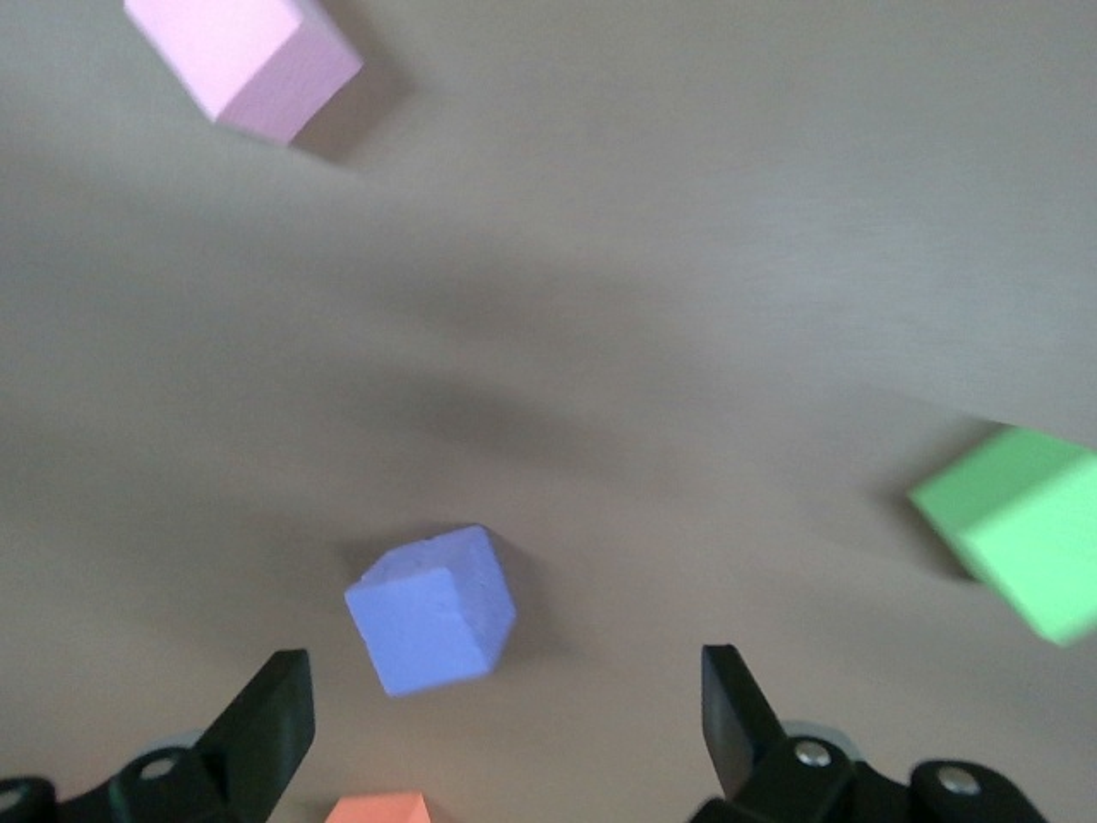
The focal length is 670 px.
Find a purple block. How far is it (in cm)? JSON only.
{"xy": [432, 611], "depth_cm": 31.9}
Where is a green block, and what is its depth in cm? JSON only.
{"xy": [1015, 528], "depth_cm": 27.1}
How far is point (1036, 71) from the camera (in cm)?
28.6
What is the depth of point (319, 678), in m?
0.41
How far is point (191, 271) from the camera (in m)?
0.37
